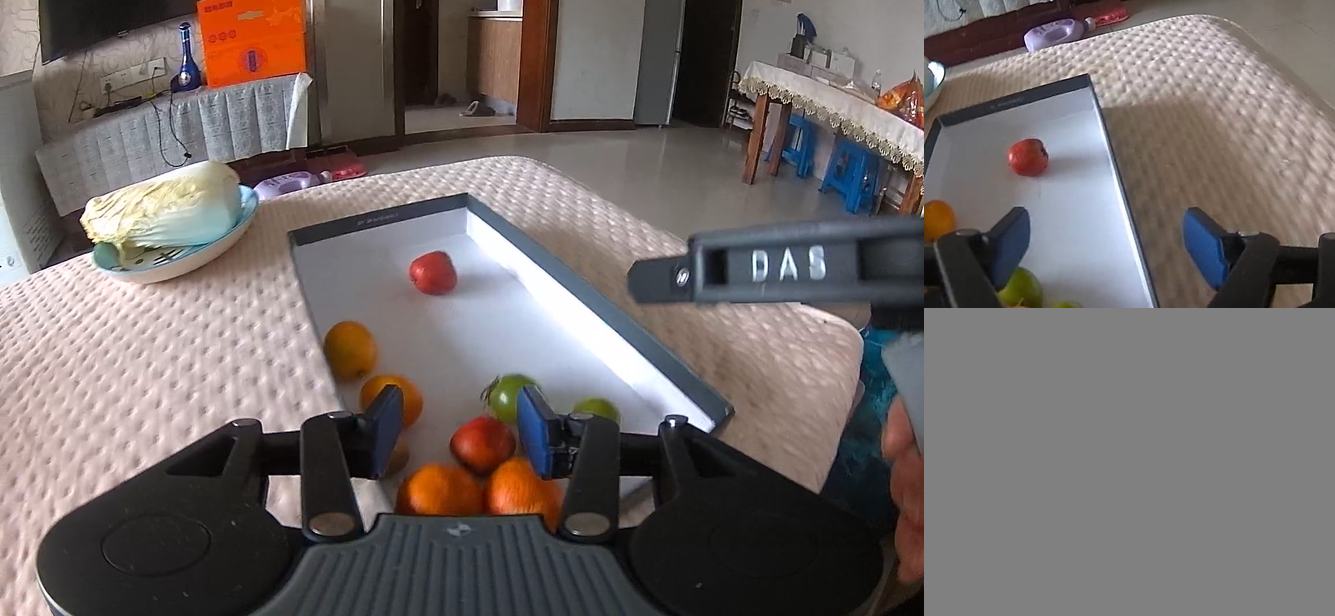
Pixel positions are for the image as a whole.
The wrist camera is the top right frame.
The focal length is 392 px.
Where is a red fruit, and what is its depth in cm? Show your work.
Position in the image: (1028, 155)
Edge pixels: (1007, 157), (1048, 157)
Size in pixels = 1048 - 1007 = 41 px
True size: about 3.6 cm
Distance = focal length * true size / size in pixels = 392 * 3.6 / 41 = 34.4 cm
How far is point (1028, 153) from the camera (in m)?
0.331
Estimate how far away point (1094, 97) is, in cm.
36.6
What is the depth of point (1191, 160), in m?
0.325
